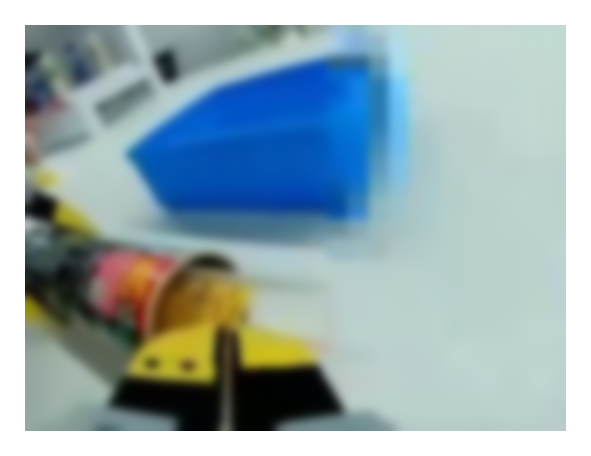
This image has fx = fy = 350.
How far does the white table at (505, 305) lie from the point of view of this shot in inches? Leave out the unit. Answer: 5.8
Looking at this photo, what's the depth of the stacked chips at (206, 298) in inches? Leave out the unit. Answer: 5.6
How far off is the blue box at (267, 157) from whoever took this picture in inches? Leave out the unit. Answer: 9.4
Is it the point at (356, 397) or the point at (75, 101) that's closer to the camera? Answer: point at (356, 397)
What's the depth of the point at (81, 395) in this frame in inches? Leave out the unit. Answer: 6.9
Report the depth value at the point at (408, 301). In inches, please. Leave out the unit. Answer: 6.8
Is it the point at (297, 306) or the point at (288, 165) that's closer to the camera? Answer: point at (297, 306)
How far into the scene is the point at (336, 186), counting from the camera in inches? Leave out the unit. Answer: 9.3
